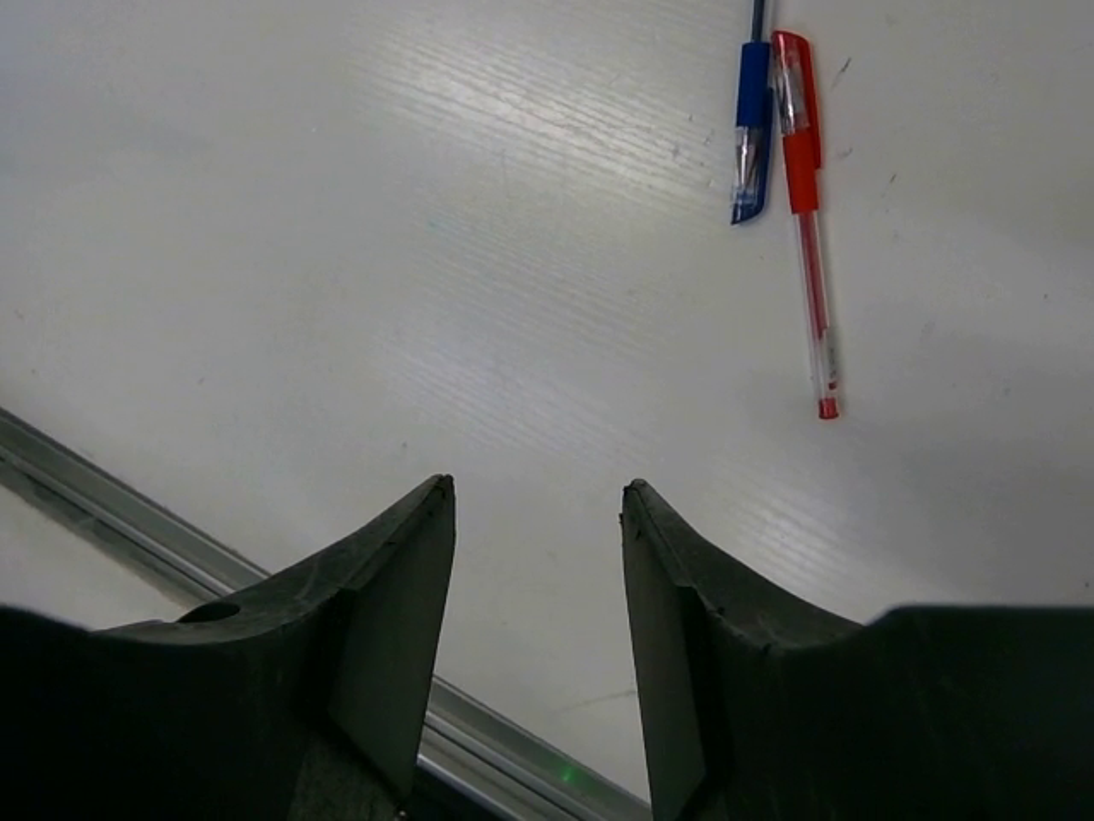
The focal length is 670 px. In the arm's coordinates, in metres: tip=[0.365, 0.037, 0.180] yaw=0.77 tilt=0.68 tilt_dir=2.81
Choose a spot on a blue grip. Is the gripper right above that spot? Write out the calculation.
Blue grip: pixel (754, 52)
Going straight down, the gripper lands at: (680, 355)
Offset right in the image ≈ 0.024 m
Offset up in the image ≈ 0.117 m
Image right, in the arm's axes = (cos(yaw), sin(yaw)) = (cos(0.77), sin(0.77)) = (0.718, 0.696)
Image up, in the arm's axes = (-sin(yaw), cos(yaw)) = (-0.696, 0.718)
Move = offset right × image right + offset up × image up = 0.024 × (0.718, 0.696) + 0.117 × (-0.696, 0.718) = (-0.064, 0.101) m
New position = tip + move = (0.365, 0.037) + (-0.064, 0.101) = (0.301, 0.138) m
Length of the move = √((-0.064)² + 0.101²) = 0.120 m
Lined up (within 0.02 m)? 0.120 ≥ 0.02, so no
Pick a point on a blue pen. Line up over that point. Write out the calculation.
Blue pen: pixel (754, 93)
Going straight down, the gripper lands at: (680, 355)
Offset right in the image ≈ 0.026 m
Offset up in the image ≈ 0.103 m
Image right, in the arm's axes = (cos(yaw), sin(yaw)) = (cos(0.77), sin(0.77)) = (0.718, 0.696)
Image up, in the arm's axes = (-sin(yaw), cos(yaw)) = (-0.696, 0.718)
Move = offset right × image right + offset up × image up = 0.026 × (0.718, 0.696) + 0.103 × (-0.696, 0.718) = (-0.053, 0.092) m
New position = tip + move = (0.365, 0.037) + (-0.053, 0.092) = (0.312, 0.129) m
Length of the move = √((-0.053)² + 0.092²) = 0.106 m
Lined up before moving (within 0.02 m)? 0.106 ≥ 0.02, so no
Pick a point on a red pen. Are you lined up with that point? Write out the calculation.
Red pen: pixel (795, 86)
Going straight down, the gripper lands at: (680, 355)
Offset right in the image ≈ 0.040 m
Offset up in the image ≈ 0.105 m
Image right, in the arm's axes = (cos(yaw), sin(yaw)) = (cos(0.77), sin(0.77)) = (0.718, 0.696)
Image up, in the arm's axes = (-sin(yaw), cos(yaw)) = (-0.696, 0.718)
Move = offset right × image right + offset up × image up = 0.040 × (0.718, 0.696) + 0.105 × (-0.696, 0.718) = (-0.044, 0.103) m
New position = tip + move = (0.365, 0.037) + (-0.044, 0.103) = (0.321, 0.140) m
Length of the move = √((-0.044)² + 0.103²) = 0.112 m
Lined up (within 0.02 m)? 0.112 ≥ 0.02, so no
